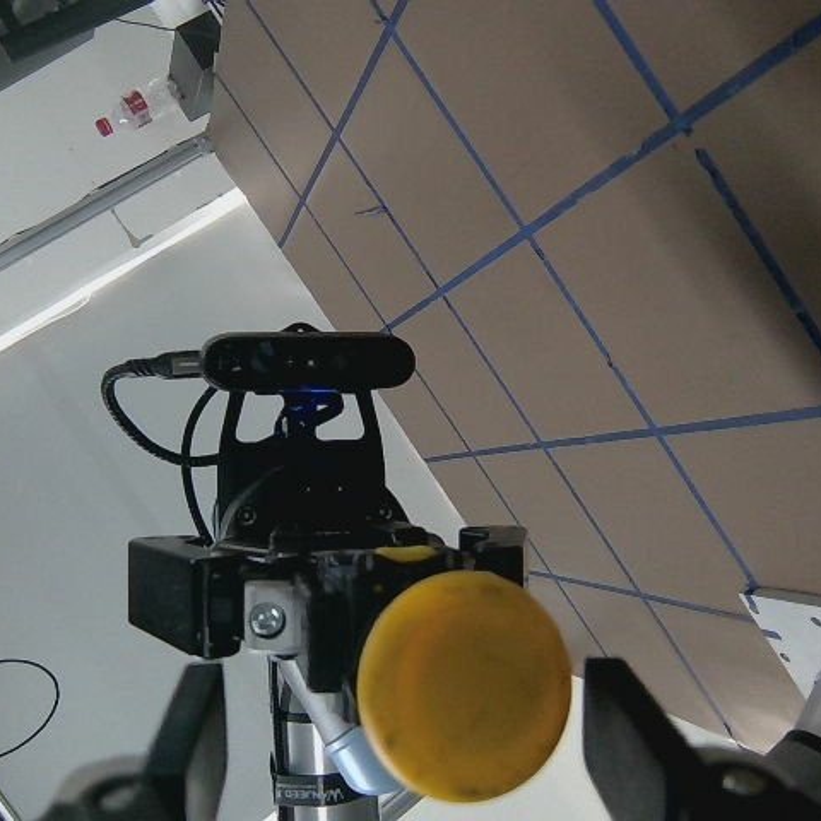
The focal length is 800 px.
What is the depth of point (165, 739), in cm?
12.3
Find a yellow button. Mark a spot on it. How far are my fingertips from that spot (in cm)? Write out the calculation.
Where the fingertips would meet: at (400, 697), depth ≈ 16.0 cm
Yellow button: at (466, 666), depth ≈ 13.5 cm
Ahead = object depth − fingertip depth = 13.5 − 16.0 = -2.5 cm
Right of the fingertips ≈ 0.9 cm
Down from the fingertips ≈ -1.4 cm
Total distance = √(ahead² + right² + down²) = √((-2.5)² + 0.9² + (-1.4)²) = 3.0 cm
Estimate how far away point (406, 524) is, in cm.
27.9
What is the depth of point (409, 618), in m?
0.139
